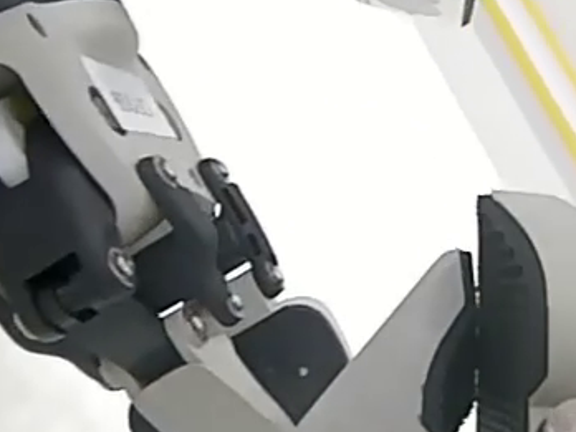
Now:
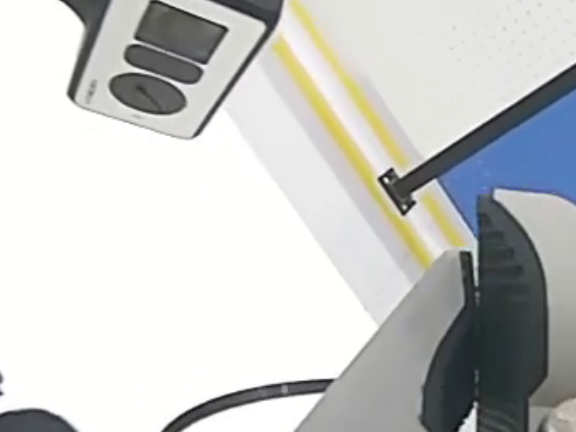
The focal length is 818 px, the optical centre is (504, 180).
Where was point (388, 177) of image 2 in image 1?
out of view
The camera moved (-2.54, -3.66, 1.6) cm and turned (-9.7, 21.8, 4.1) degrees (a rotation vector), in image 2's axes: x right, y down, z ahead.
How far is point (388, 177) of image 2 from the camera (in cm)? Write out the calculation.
Same point in image 1: out of view, so can't triangulate
Depth by eye ~ 188.0 cm
